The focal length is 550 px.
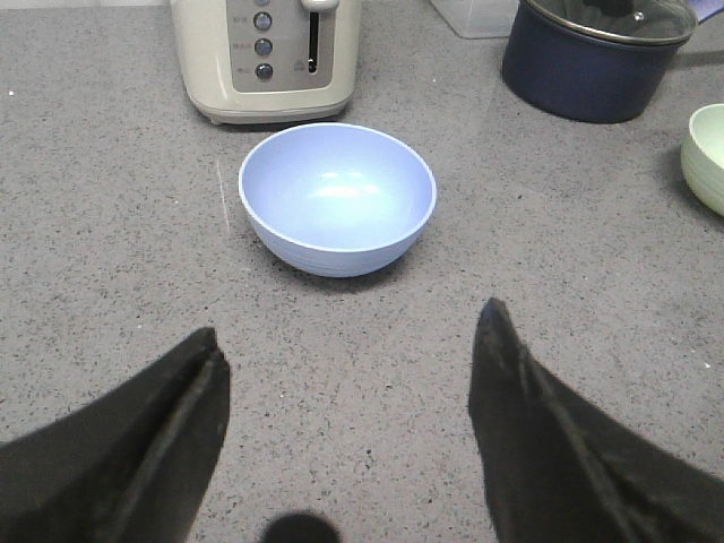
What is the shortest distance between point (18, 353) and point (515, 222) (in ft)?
1.16

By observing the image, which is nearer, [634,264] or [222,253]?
[222,253]

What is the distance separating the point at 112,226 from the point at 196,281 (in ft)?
0.27

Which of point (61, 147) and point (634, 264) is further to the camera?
point (61, 147)

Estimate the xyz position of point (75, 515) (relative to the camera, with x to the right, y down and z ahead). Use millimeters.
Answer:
(-33, 31, 64)

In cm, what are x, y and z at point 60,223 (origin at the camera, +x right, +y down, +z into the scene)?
(-21.7, -1.6, 40.1)

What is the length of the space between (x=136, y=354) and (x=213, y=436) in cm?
25.6

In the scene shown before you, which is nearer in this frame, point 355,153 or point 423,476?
point 423,476

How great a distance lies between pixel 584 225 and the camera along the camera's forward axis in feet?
1.47

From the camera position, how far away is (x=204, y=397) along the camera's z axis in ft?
0.32

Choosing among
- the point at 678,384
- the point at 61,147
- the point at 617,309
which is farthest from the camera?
the point at 61,147

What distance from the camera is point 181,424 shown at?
8.8 centimetres

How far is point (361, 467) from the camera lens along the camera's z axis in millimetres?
298

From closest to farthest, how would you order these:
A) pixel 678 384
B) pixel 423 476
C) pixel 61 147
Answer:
pixel 423 476, pixel 678 384, pixel 61 147

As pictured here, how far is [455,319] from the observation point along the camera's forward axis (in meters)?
0.37

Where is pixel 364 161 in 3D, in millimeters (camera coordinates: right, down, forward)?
(1, -66, 428)

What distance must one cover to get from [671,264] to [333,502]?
1.021ft

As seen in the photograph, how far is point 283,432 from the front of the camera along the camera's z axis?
30.7 centimetres

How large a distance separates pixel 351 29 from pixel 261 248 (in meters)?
0.20

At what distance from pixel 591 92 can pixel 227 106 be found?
1.115ft

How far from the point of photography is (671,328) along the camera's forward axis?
0.38m

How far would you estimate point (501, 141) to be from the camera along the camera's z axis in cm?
52.3

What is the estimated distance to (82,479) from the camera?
6.5 centimetres
